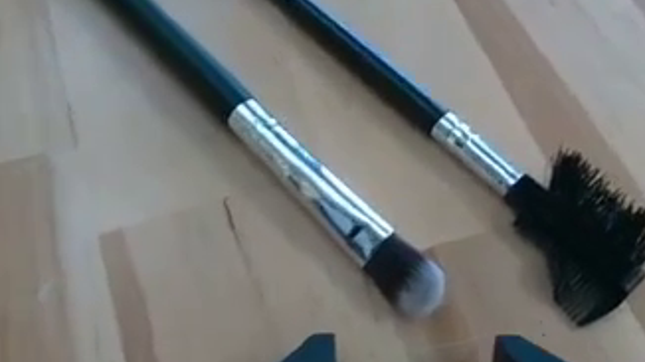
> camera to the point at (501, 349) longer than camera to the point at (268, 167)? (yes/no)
no
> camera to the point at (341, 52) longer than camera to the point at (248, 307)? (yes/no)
yes
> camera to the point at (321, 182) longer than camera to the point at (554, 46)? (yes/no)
no
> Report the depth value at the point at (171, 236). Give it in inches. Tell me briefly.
4.5 inches or so.
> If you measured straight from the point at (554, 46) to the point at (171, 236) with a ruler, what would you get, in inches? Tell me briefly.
Around 3.5 inches.
